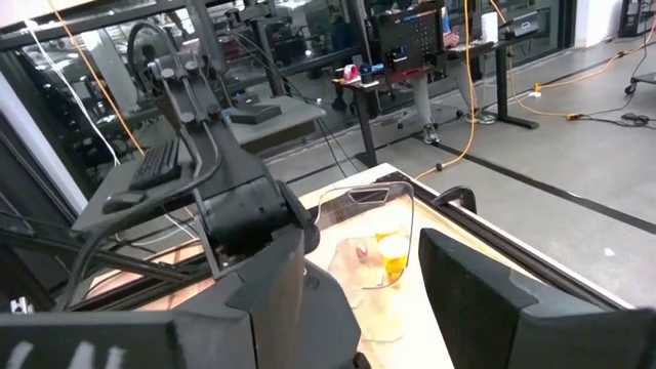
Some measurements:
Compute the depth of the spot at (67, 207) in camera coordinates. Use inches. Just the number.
105.9
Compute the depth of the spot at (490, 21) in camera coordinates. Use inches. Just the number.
100.0
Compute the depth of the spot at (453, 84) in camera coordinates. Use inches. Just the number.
154.6
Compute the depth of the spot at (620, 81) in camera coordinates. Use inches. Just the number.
129.6
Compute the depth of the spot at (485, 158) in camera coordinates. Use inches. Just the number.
101.3
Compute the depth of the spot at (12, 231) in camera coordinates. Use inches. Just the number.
19.9
